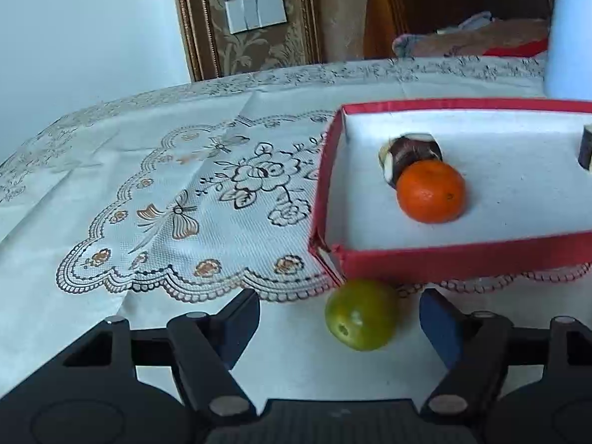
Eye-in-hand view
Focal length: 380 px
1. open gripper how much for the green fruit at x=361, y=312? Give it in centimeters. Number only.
3.2
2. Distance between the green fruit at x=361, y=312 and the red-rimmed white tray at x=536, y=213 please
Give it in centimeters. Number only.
15.4
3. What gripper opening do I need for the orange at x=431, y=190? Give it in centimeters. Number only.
4.4
